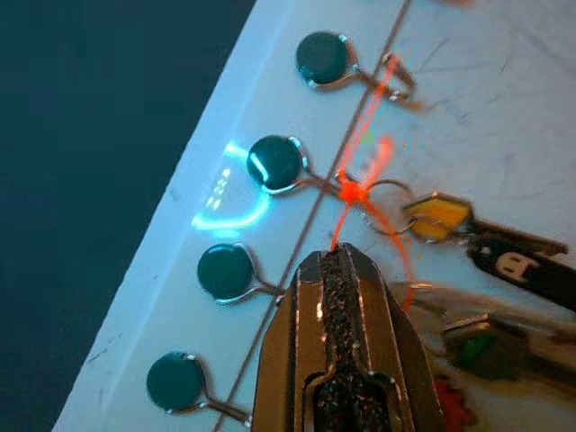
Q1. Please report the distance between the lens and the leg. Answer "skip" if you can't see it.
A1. skip

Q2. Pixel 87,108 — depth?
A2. 152 millimetres

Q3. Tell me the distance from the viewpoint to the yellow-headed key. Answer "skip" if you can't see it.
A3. 116 millimetres

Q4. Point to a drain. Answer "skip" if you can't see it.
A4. skip

